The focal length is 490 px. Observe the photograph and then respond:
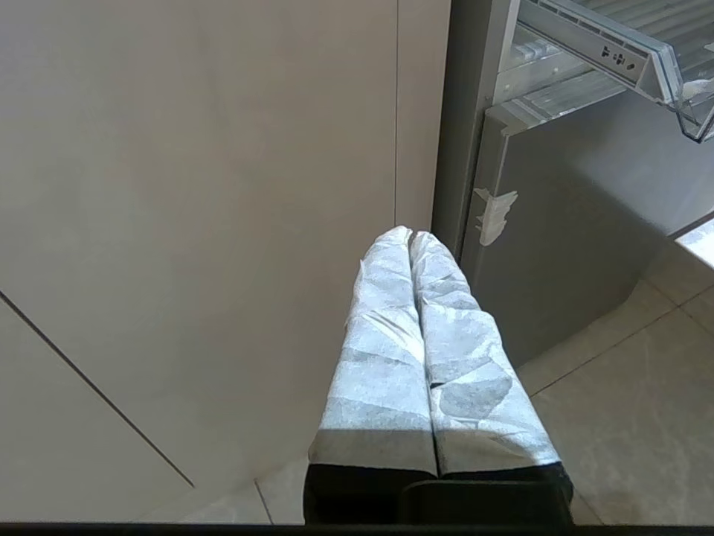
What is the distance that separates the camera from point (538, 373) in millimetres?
1199

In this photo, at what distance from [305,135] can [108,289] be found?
11.14 inches

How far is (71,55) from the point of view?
38.1 cm

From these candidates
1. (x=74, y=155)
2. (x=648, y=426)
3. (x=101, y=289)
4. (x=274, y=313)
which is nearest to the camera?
(x=74, y=155)

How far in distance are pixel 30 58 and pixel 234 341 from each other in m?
0.451

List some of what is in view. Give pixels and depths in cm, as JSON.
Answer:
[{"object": "beige cabinet panel", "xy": [149, 185], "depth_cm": 49.0}]

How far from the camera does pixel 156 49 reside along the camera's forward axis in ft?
1.329

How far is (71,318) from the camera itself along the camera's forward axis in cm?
56.1

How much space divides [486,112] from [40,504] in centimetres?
91.4

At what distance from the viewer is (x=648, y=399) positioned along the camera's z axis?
1.142 meters

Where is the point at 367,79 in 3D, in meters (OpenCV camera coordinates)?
(0.012, -0.202, 0.521)

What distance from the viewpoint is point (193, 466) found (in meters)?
0.945

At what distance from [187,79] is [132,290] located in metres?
0.264

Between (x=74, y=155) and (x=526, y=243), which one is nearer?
(x=74, y=155)

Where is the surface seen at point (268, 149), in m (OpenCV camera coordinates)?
(-0.094, -0.128, 0.525)

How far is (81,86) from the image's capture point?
39.9cm

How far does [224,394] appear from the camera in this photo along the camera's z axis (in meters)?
0.820

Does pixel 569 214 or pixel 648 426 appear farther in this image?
pixel 648 426
